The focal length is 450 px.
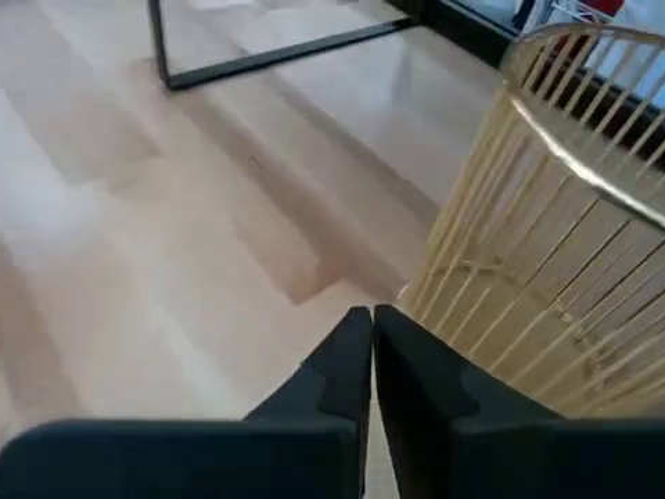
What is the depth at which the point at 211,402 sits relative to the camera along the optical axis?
0.142 meters

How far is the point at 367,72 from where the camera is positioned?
0.942ft

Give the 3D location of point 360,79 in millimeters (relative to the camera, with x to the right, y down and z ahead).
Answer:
(18, -106, 279)

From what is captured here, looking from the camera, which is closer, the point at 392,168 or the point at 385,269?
the point at 385,269

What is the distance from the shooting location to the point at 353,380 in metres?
0.068

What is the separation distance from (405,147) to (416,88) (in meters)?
0.064

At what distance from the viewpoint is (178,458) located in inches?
1.36

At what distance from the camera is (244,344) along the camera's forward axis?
0.156 meters

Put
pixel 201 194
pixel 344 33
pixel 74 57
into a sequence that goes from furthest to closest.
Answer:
pixel 344 33 > pixel 74 57 > pixel 201 194

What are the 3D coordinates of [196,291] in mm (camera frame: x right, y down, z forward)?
(-51, 16, 167)

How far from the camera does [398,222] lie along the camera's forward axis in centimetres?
20.5

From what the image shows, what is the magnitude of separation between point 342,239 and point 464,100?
0.485ft

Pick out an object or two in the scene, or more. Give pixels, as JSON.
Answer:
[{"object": "gold wire basket", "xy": [593, 237]}]

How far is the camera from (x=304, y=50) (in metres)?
0.292

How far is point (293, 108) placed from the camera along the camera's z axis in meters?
0.250

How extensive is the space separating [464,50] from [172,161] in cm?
23.3

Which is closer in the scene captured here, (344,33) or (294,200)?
(294,200)

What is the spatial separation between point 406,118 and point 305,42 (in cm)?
9.6
